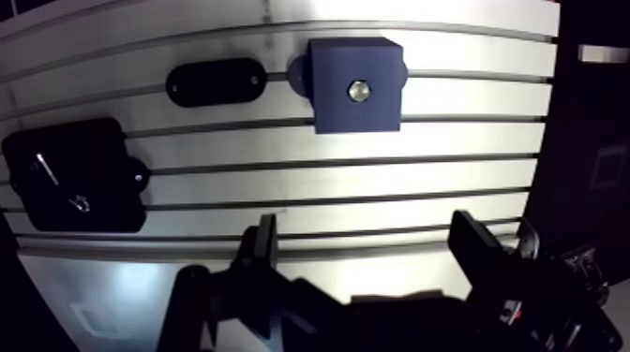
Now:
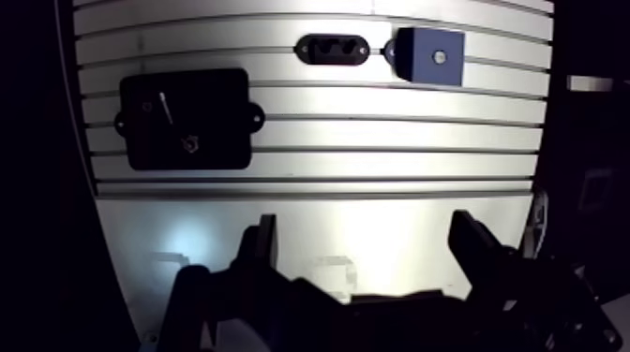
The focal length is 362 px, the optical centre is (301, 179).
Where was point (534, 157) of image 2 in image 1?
[525, 194]
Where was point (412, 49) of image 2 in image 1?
[311, 82]
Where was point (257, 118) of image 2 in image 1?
[138, 176]
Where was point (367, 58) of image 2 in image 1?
[264, 88]
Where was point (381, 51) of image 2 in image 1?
[283, 76]
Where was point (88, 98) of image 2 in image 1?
out of view
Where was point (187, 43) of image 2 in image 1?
[53, 93]
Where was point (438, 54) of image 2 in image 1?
[356, 88]
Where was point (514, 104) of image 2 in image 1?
[495, 131]
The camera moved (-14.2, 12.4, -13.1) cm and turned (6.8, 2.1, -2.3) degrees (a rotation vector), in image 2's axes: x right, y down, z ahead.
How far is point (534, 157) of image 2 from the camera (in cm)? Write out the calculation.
Match in image 1: (525, 194)
Lens distortion: too large to triangulate
Depth by eye ≈ 55.6 cm
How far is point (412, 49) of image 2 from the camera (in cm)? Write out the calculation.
Match in image 1: (311, 82)
Lens distortion: too large to triangulate
Depth by eye ≈ 42.9 cm
